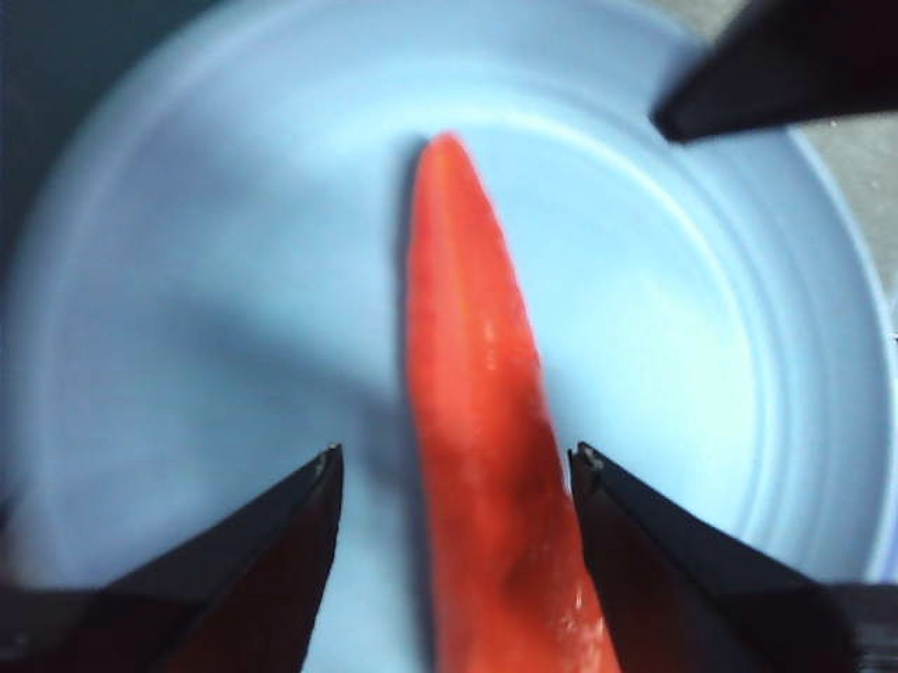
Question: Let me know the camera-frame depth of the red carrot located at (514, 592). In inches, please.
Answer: 6.5

